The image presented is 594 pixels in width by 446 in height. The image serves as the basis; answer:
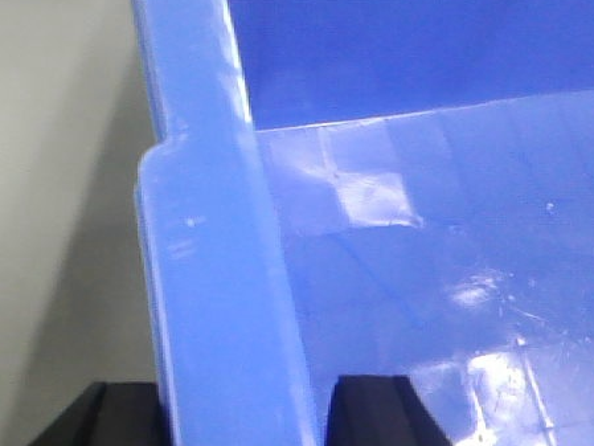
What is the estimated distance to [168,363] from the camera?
10.5 centimetres

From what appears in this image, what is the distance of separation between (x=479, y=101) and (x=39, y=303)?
1.130 m

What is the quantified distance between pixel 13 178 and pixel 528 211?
1.255 m

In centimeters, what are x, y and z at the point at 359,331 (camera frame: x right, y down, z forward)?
(2.6, 4.7, 28.7)

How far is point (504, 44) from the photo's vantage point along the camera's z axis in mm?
303

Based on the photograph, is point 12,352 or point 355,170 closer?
point 355,170

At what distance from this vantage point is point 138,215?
0.117 metres

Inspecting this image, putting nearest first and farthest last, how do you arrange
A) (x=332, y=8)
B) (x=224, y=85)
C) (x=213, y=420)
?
(x=213, y=420), (x=224, y=85), (x=332, y=8)

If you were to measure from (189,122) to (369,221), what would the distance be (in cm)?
19.2

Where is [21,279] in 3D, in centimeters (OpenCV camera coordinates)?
(-55.1, 11.4, 127.8)

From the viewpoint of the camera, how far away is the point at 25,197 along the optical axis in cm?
134.1

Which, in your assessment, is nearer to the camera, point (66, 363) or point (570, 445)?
point (570, 445)

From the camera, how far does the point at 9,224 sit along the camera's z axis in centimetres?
132.0

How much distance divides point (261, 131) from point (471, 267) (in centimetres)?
11.5

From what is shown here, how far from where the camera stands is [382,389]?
4.03 inches

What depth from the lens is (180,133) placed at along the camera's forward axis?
120mm

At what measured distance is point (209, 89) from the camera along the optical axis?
12.5 cm

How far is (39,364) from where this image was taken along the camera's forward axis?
4.017 ft

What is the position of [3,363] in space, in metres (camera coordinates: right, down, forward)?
(-0.557, 0.266, 1.209)

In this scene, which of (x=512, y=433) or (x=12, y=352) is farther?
(x=12, y=352)

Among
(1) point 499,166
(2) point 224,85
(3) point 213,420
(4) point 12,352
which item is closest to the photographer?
(3) point 213,420

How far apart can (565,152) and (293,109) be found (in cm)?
13.7

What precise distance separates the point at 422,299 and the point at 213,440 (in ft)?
0.669
